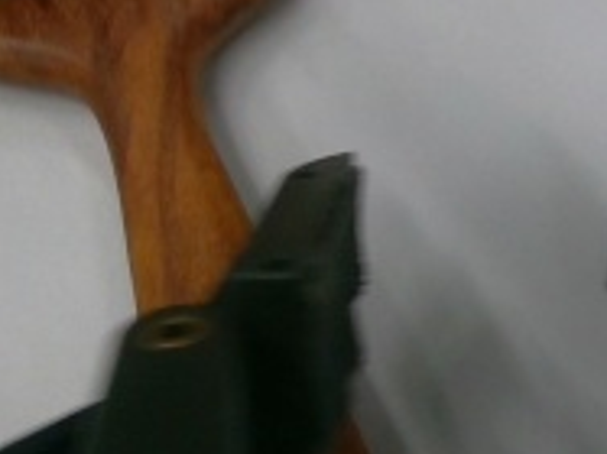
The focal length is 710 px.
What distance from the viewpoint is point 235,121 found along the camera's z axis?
0.147 m

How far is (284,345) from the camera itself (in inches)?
2.88

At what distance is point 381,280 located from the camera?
0.133 m

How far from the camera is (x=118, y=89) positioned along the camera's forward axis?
0.131m

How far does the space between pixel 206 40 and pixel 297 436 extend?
0.087 metres

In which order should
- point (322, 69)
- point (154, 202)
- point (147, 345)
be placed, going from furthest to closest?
point (322, 69) → point (154, 202) → point (147, 345)

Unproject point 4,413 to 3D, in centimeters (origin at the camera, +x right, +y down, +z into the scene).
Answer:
(-4.8, 3.0, 12.9)

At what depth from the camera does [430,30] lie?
0.153 metres

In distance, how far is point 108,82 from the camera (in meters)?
0.132

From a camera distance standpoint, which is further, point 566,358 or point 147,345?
point 566,358

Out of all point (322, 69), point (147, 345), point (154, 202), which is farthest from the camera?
point (322, 69)

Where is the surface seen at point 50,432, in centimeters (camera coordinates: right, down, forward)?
(-2.3, 1.9, 7.2)

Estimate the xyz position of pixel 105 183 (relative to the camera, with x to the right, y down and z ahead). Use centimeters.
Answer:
(-3.7, -0.9, 14.3)

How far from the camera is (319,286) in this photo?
0.073 meters

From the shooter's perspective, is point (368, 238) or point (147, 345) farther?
point (368, 238)

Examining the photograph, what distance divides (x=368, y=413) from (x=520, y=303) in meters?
0.035

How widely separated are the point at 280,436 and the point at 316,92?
8.8 centimetres

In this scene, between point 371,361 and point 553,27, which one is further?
point 553,27

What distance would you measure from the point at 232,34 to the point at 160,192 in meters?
0.048

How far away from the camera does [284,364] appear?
74 millimetres

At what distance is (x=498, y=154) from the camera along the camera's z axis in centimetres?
14.1

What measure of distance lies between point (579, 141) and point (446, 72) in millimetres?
32
